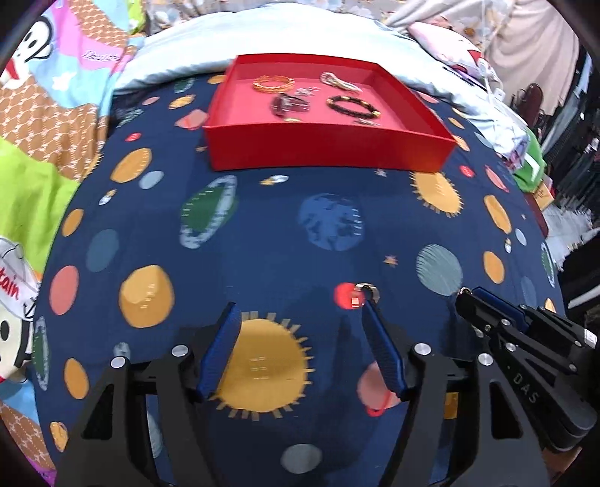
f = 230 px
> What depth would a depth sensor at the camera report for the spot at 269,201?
183 millimetres.
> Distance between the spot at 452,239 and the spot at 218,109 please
254 millimetres.
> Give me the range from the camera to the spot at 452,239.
184 millimetres.
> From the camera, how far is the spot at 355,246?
171 millimetres.
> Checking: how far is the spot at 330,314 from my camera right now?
145 millimetres.
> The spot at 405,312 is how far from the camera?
149 millimetres.
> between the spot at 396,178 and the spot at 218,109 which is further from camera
The spot at 396,178.
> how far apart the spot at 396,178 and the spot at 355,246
96 millimetres.
